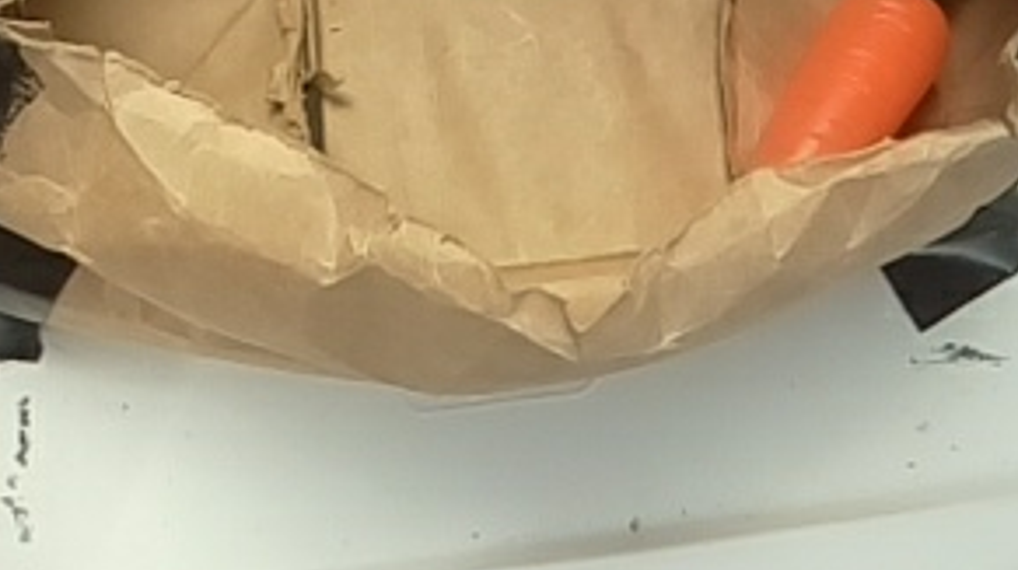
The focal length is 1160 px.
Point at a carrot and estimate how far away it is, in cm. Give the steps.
Position in the image: (858, 68)
Edges: (834, 9), (940, 76)
Apparent size = √((940 - 834)² + (76 - 9)²) = 125 px
Physical size ≈ 3.0 cm
Depth = focal length · physical size / apparent size = 1160 · 3.0 / 125 = 27.8 cm
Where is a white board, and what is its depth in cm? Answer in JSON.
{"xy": [474, 487], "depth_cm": 29.2}
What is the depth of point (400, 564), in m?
0.290
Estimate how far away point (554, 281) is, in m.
0.290
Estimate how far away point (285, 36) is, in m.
0.299
